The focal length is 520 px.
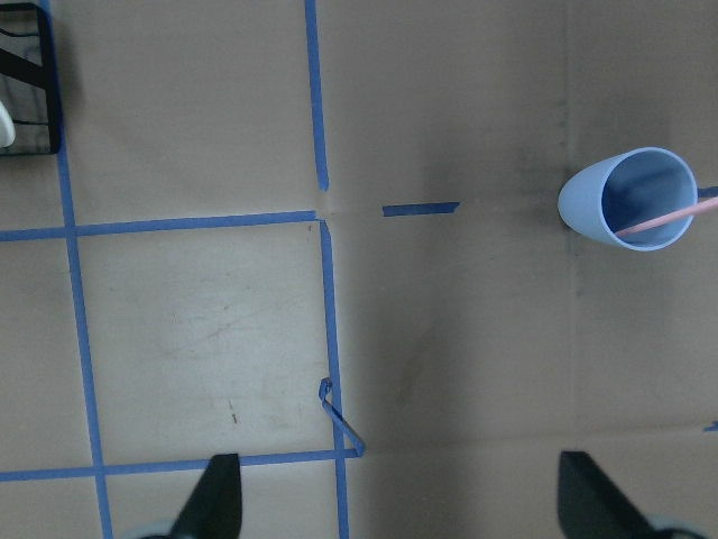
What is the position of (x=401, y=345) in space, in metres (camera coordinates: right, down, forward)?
(0.037, 0.075, 0.512)

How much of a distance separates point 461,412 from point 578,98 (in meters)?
0.324

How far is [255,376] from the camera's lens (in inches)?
20.16

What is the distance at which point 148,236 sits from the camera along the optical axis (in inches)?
19.43

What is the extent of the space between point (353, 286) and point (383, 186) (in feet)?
0.328

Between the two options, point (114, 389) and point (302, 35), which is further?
point (114, 389)

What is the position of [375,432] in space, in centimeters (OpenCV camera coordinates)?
(1.1, 16.5, 52.2)

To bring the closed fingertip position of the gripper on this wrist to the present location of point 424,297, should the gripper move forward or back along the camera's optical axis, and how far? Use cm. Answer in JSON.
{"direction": "forward", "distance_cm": 34.7}

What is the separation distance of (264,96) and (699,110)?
0.413 meters

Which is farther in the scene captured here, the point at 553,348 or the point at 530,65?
the point at 553,348

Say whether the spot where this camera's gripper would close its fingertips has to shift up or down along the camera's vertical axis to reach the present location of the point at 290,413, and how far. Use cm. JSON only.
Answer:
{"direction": "down", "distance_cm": 8.6}

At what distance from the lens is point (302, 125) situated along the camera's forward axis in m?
0.485

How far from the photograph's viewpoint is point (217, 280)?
500 millimetres

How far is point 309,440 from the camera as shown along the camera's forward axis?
0.521 metres

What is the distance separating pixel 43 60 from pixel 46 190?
4.59 inches

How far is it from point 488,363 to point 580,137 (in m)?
0.235

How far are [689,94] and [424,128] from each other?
255 mm

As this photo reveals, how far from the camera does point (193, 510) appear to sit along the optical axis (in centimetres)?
11.5

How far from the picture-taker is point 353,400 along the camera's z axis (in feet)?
1.697

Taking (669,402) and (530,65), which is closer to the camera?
(530,65)

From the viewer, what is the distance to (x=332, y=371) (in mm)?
513

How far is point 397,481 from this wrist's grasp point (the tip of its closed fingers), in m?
0.401

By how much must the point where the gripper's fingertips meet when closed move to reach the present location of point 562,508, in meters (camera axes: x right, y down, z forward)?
(0.043, 0.007, -0.018)

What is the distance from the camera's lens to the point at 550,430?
20.72 inches

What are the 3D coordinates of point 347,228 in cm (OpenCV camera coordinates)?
(-1.6, -3.9, 49.8)
